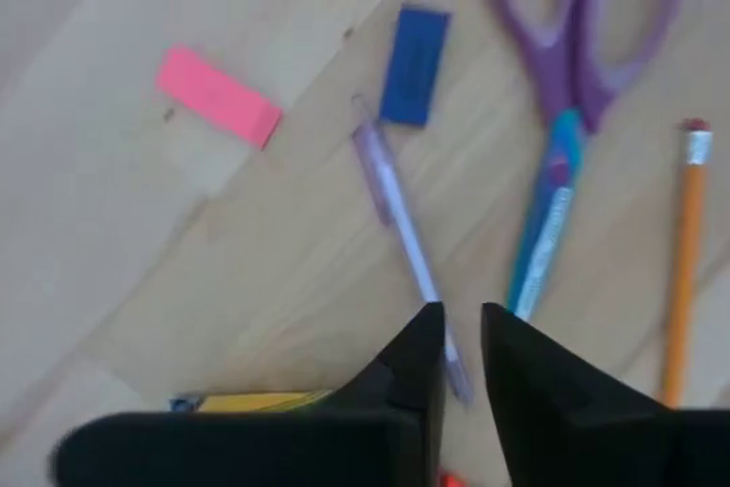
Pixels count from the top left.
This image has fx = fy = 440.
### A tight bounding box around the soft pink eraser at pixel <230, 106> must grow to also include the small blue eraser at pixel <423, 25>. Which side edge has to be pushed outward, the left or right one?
Right

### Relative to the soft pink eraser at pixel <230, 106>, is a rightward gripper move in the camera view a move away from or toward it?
Away from

